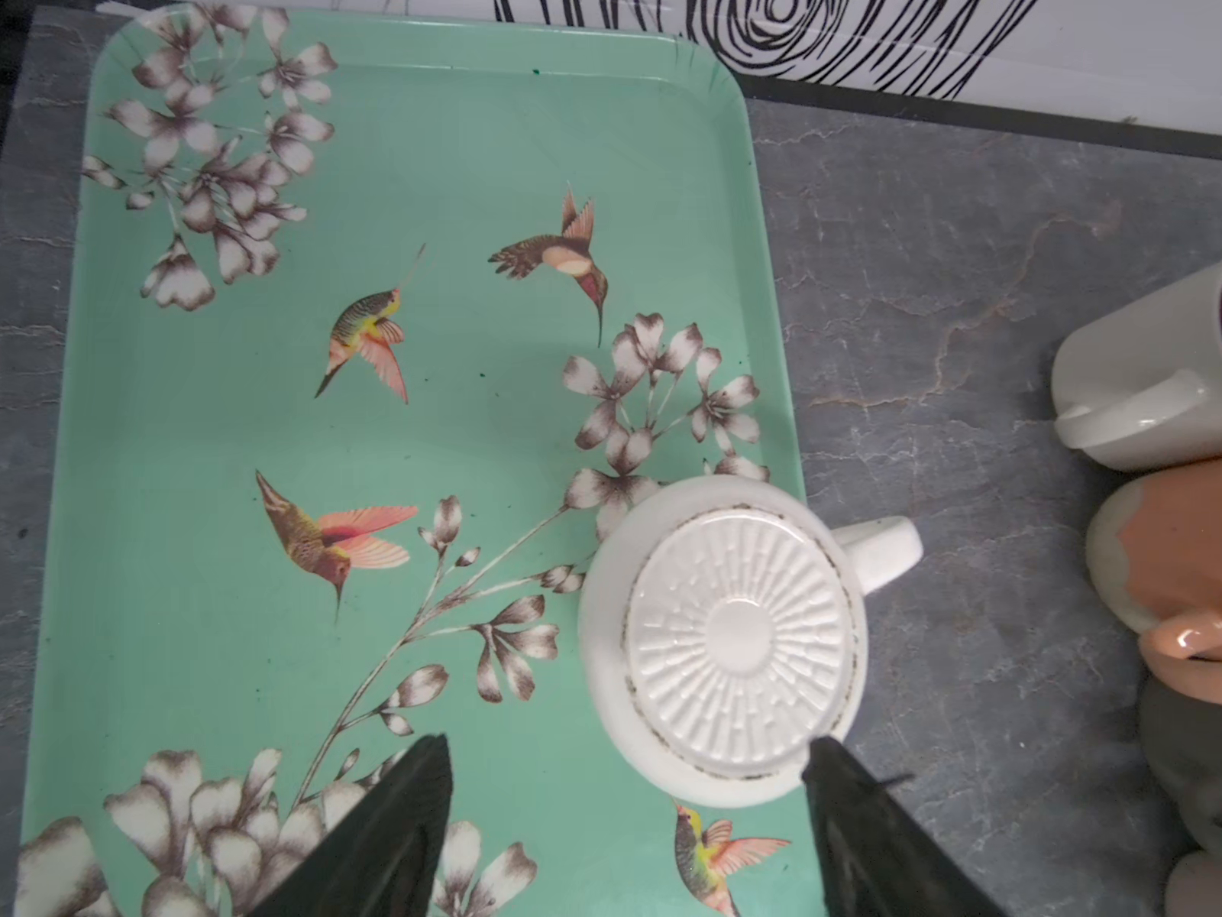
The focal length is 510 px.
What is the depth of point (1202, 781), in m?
0.240
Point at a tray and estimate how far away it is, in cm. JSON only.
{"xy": [310, 144], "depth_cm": 25.5}
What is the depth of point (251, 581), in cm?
21.8
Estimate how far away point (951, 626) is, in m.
0.260
